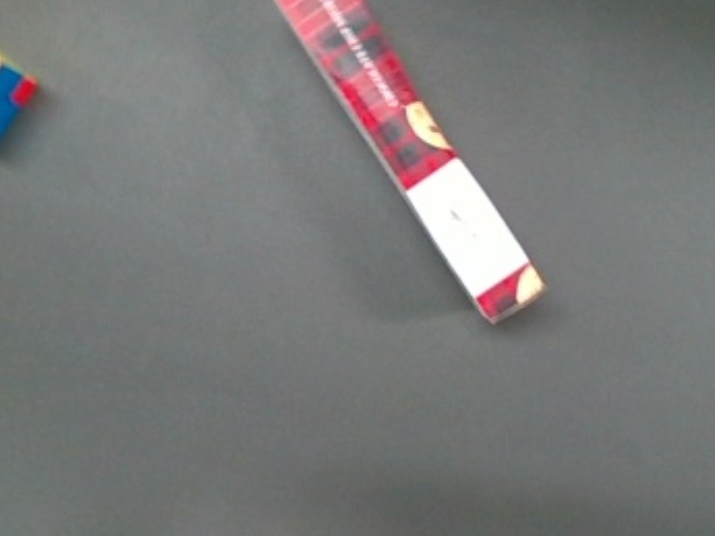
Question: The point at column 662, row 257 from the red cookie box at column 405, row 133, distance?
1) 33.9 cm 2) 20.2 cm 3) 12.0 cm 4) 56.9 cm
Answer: 2)

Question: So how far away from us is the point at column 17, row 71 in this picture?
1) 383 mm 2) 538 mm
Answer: 2)

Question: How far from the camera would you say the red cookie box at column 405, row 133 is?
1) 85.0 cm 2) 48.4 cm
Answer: 2)

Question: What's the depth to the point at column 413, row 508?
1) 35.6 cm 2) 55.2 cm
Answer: 2)

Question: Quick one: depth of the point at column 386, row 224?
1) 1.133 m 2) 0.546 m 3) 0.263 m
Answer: 2)

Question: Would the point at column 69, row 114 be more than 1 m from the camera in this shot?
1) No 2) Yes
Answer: 1)

